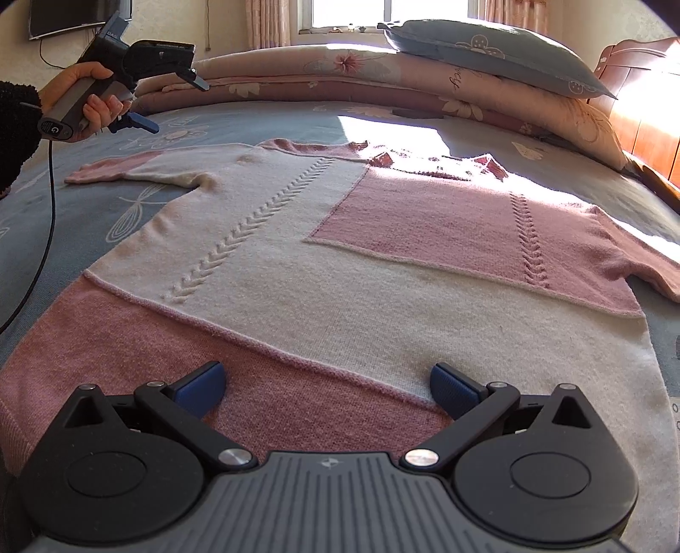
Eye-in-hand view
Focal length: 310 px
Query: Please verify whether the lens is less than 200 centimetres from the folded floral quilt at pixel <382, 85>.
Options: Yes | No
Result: Yes
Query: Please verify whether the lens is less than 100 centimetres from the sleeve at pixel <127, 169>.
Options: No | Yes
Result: Yes
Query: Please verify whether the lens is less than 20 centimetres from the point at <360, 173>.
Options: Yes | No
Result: No
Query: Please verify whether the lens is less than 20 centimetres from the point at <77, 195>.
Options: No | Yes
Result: No
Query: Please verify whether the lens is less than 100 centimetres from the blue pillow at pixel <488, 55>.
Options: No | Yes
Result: Yes
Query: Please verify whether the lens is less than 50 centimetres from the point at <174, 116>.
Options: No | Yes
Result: No
